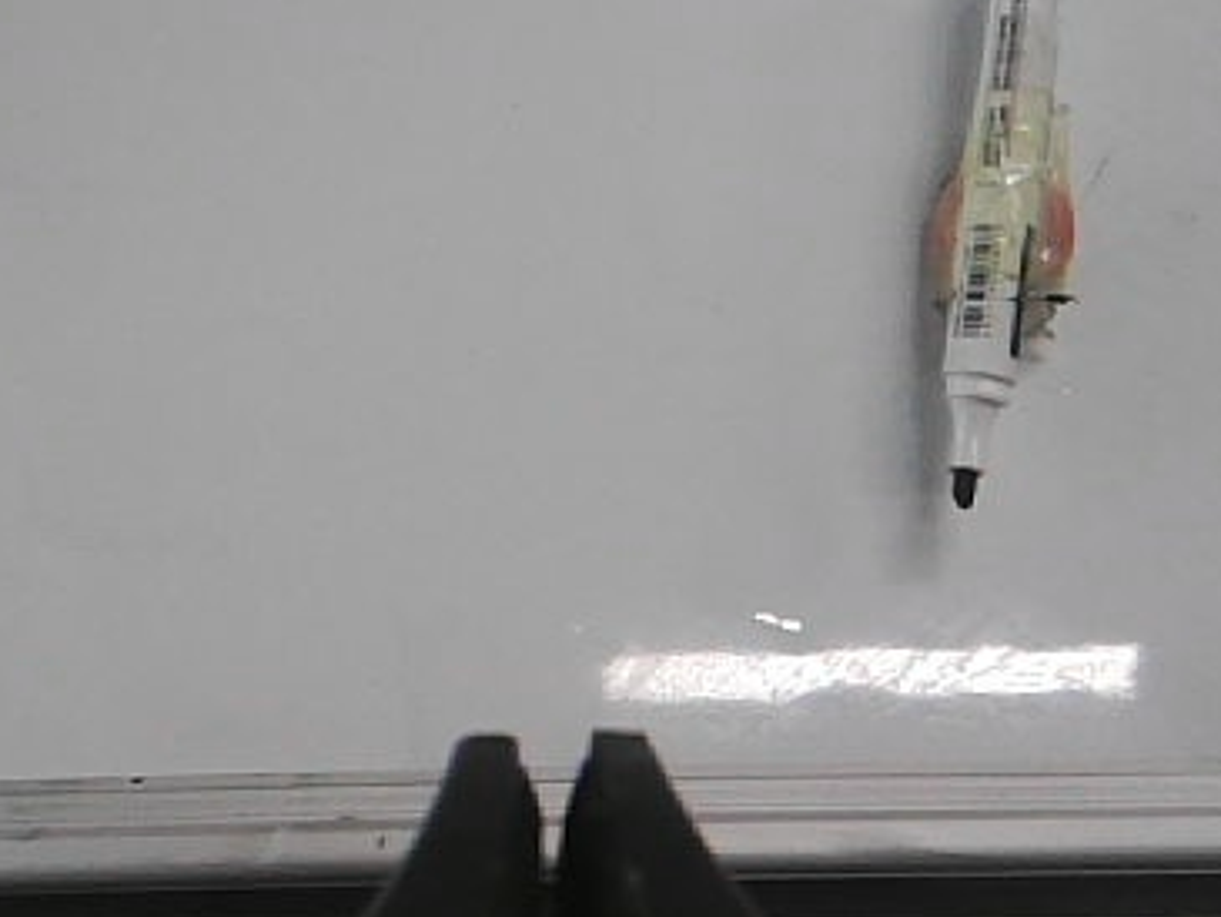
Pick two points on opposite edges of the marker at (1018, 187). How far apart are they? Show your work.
True span ≈ 2.7 cm
Opposite edges: (942, 186), (1072, 188)
Apparent span = √((1072 - 942)² + (188 - 186)²) = 130 px
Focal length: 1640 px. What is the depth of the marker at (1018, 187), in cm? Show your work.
Depth = focal length · true span / apparent span = 1640 · 2.7 / 130 = 34.1 cm
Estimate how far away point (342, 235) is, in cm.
35.2
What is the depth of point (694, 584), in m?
0.34
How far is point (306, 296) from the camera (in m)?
0.35
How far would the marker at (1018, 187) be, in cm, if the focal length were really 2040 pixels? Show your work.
Depth = focal length · true span / apparent span = 2040 · 2.7 / 130 = 42.4 cm
